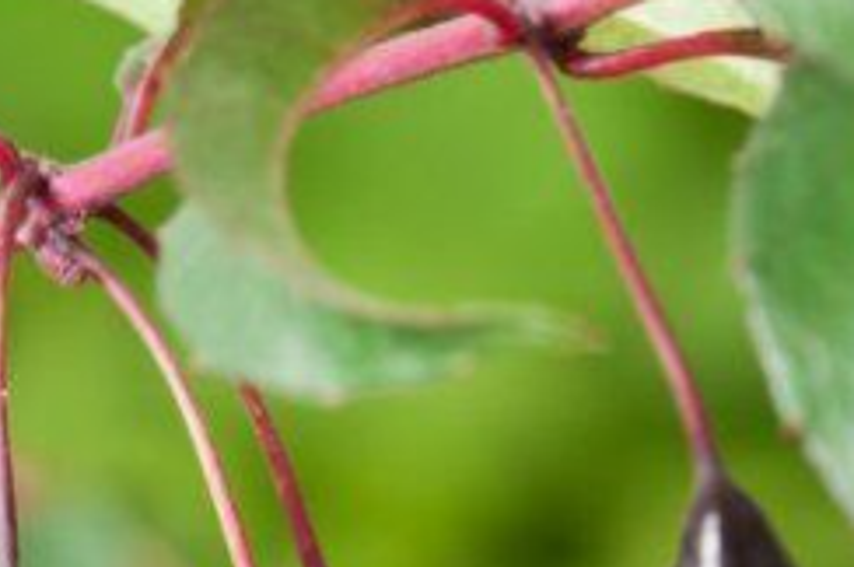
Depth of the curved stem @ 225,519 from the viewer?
23.9 cm.
